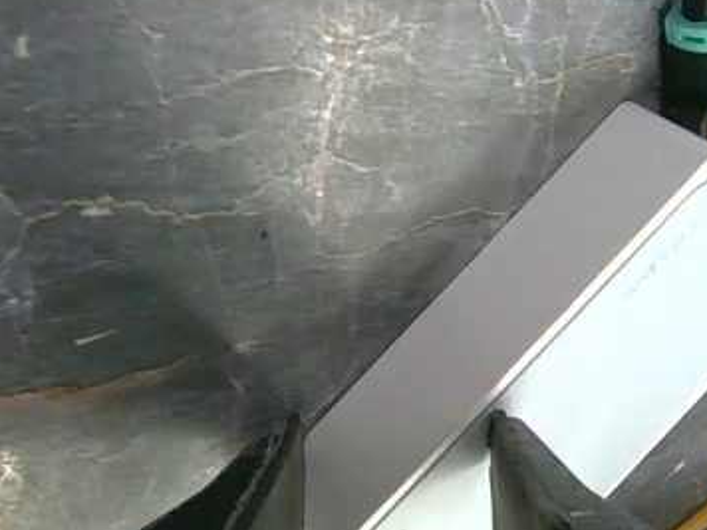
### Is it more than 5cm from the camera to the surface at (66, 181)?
yes

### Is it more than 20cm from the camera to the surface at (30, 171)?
no

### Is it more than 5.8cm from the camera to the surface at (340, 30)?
yes

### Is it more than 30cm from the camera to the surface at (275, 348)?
no

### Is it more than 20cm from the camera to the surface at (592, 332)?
no

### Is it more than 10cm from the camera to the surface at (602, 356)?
yes

